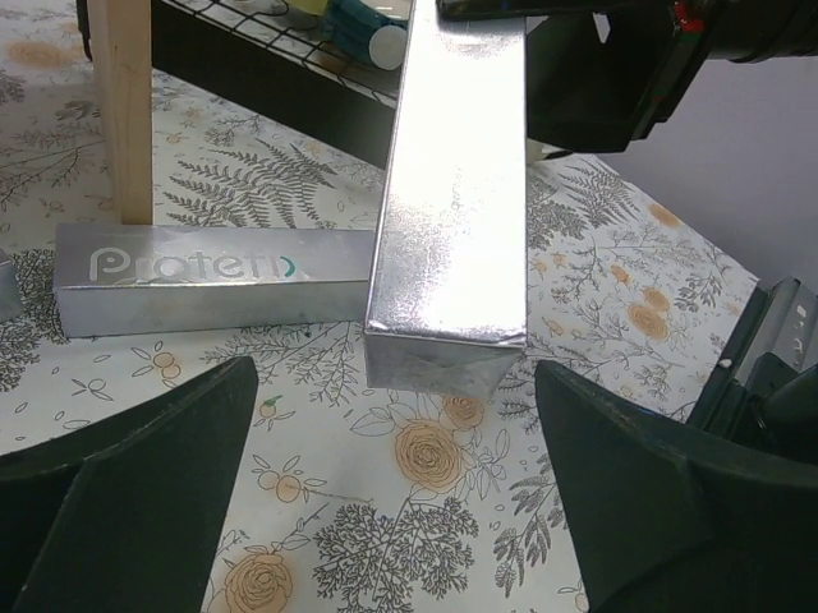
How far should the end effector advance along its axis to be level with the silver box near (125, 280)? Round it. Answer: 8 centimeters
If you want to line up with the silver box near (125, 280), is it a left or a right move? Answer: left
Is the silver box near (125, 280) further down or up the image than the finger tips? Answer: up
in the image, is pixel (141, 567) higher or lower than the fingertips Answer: lower
